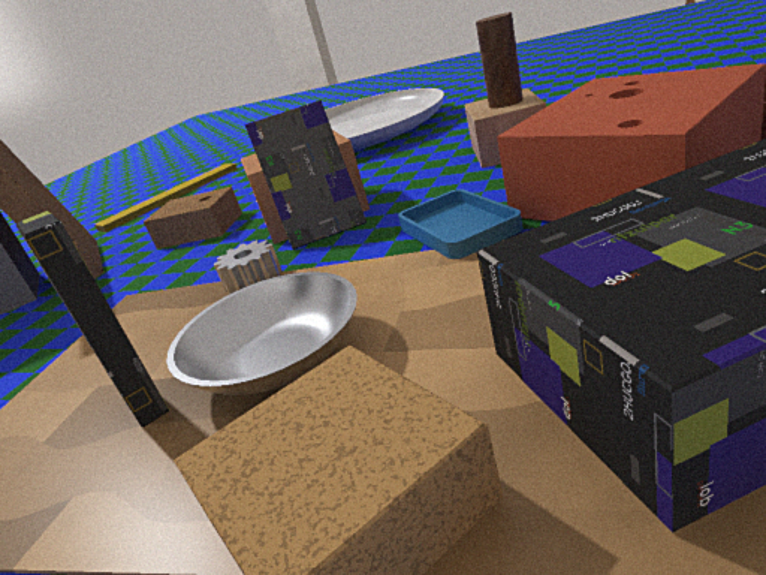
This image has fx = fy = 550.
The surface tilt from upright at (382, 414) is 90 degrees.
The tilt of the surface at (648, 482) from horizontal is 90 degrees.
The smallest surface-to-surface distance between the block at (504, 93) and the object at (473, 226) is 7.5 centimetres.
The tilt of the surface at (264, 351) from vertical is 90 degrees.
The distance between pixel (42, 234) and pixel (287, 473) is 13.2 centimetres.
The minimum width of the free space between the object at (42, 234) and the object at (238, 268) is 8.4 centimetres.
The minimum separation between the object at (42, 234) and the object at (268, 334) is 0.9 centimetres.
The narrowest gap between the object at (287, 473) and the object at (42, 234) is 7.7 centimetres.
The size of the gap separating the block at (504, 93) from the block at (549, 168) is 3.9 centimetres.
